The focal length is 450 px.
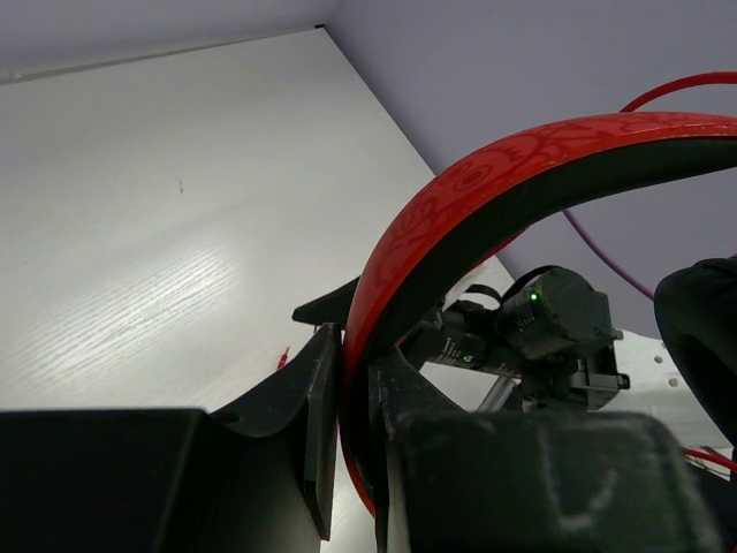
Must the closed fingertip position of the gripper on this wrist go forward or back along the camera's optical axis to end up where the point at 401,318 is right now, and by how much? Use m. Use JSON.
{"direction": "back", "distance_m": 0.041}

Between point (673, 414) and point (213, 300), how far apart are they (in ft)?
1.63

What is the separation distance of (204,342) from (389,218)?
376mm

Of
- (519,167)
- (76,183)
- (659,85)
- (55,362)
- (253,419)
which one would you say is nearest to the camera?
(253,419)

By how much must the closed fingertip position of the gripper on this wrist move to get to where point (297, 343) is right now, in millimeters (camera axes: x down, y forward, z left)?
(62, 432, 90)

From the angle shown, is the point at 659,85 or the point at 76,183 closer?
the point at 76,183

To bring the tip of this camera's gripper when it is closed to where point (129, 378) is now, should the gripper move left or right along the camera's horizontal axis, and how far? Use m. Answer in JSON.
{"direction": "left", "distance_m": 0.245}

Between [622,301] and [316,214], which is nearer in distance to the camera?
[316,214]

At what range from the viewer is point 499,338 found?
14.61 inches

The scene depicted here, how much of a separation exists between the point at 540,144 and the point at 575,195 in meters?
0.01

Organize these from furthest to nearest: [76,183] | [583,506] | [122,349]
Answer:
[76,183], [122,349], [583,506]

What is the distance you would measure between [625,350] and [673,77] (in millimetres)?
425

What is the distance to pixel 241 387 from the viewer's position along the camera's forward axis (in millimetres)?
522

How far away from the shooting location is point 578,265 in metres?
0.80

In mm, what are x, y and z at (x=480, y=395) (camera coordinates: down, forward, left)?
(181, 722, -175)

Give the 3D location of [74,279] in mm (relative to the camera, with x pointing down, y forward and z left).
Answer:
(-4, 468, 312)

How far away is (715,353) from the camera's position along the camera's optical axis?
0.440 feet

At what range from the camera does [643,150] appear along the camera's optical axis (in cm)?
9.6

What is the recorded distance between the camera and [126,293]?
491mm

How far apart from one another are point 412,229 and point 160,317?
0.47 meters

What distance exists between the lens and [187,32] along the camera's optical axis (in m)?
0.65

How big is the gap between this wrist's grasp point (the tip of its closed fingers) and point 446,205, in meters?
0.06

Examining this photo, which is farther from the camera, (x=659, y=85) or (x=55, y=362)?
(x=659, y=85)

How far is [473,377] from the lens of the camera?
2.396 ft

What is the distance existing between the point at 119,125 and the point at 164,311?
25.0 cm

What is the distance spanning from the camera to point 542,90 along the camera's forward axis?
701mm

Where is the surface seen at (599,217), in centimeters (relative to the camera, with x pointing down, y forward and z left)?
(-10.9, 74.2, -37.7)
